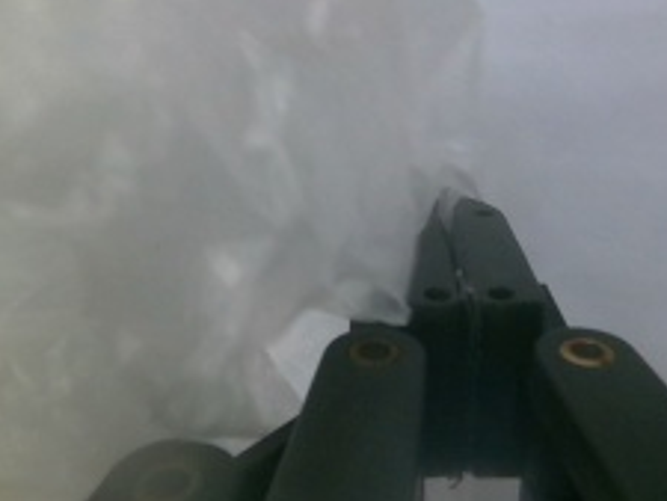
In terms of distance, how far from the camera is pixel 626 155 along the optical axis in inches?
5.72

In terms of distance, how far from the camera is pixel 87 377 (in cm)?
20.0

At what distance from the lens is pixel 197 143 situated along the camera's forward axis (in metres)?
0.212

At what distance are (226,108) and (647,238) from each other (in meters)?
0.134

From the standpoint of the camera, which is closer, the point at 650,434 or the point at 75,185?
the point at 650,434

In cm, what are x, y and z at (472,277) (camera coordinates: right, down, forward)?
(1.9, 0.4, 8.7)

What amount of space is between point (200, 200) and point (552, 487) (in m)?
0.159

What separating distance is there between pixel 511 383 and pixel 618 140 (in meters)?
0.091

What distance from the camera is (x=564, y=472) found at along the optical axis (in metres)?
0.068

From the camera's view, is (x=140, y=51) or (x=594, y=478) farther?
(x=140, y=51)

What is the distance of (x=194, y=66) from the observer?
0.701 feet

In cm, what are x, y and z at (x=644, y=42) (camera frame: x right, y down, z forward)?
(7.6, -5.1, 14.9)

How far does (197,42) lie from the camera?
0.215m

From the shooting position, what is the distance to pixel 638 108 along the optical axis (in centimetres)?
14.6

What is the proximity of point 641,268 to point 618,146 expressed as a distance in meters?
0.031

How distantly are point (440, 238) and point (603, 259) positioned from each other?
2.12 inches

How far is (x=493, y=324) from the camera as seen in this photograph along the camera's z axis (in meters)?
0.080

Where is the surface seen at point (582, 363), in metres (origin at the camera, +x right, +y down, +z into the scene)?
(0.028, 0.013, 0.071)

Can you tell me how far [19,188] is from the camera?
218 mm

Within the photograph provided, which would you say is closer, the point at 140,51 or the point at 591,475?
the point at 591,475

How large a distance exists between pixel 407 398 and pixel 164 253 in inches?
6.05
